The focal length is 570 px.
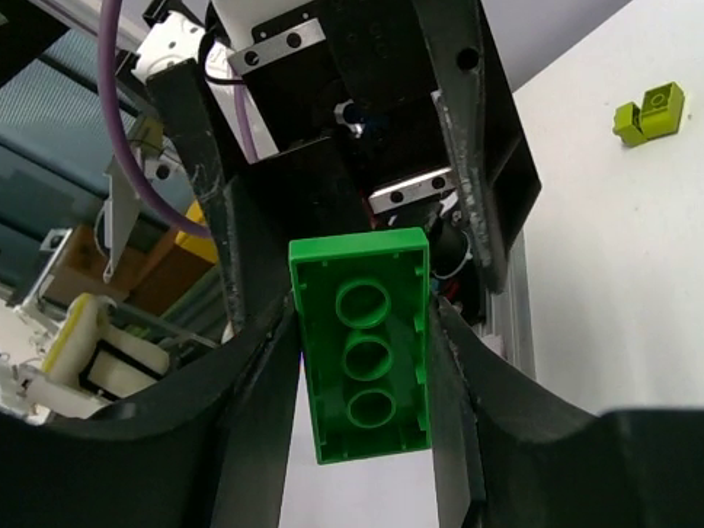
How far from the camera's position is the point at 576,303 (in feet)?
1.747

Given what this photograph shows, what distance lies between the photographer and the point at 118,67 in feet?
1.631

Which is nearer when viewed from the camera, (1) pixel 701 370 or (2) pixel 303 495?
(1) pixel 701 370

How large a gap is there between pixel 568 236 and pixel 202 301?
329.7cm

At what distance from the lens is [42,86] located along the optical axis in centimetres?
330.5

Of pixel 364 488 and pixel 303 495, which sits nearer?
pixel 364 488

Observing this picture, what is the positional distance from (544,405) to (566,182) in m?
0.602

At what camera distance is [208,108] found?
0.229 m

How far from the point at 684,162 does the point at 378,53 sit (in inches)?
16.07

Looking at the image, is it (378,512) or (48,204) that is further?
(48,204)

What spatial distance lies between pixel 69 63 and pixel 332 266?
362.0 cm

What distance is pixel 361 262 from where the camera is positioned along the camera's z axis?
13.1cm

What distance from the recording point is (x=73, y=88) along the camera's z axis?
130.48 inches

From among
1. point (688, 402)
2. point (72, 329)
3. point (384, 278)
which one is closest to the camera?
point (384, 278)

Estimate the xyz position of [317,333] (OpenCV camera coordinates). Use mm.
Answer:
(-8, 17, 140)

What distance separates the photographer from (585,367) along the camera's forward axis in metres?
0.491

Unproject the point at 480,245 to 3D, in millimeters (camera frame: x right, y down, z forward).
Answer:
(41, -6, 177)

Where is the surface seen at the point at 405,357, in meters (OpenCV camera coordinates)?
(0.014, 0.023, 0.145)

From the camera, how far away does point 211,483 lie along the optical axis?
7.2cm

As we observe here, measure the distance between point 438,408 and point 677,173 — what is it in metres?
0.494

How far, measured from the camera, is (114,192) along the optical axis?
80.3 centimetres

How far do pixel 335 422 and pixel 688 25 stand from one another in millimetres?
637

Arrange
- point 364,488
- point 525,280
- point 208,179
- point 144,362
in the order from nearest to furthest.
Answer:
1. point 208,179
2. point 525,280
3. point 364,488
4. point 144,362
